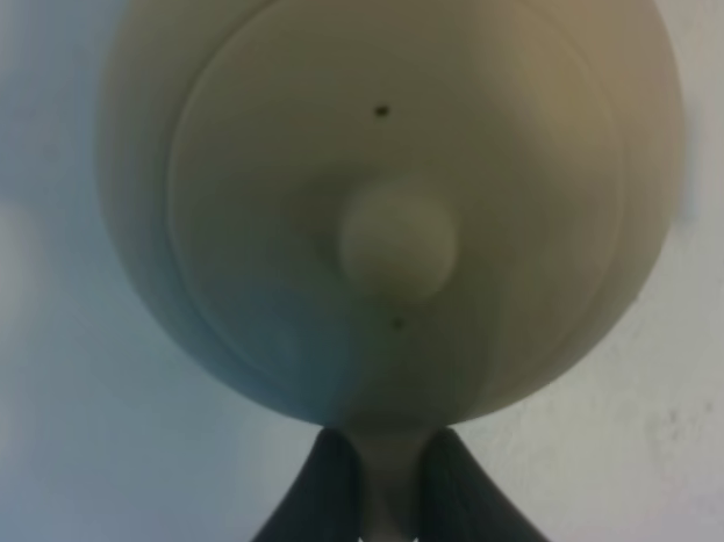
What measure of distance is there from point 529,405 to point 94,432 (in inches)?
4.81

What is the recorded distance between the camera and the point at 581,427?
0.20 metres

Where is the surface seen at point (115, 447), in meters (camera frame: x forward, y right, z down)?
(0.202, -0.070, 0.050)

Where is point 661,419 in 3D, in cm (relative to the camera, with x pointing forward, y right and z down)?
(19.7, 8.3, 4.1)

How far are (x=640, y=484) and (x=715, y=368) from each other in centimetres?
3.9

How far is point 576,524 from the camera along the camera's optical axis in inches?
8.05

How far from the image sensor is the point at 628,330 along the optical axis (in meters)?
0.19

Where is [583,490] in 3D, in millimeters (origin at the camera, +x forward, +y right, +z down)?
(203, 63, 62)

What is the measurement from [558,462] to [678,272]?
6.2cm

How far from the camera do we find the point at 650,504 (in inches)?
8.01

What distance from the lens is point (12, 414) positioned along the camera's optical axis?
0.20 m

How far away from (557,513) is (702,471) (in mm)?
42

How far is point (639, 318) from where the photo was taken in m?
0.19

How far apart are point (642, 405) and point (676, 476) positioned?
24 mm

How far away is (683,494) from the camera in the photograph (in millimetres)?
202

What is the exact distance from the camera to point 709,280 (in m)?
0.19

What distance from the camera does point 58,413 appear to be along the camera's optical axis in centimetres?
20.1
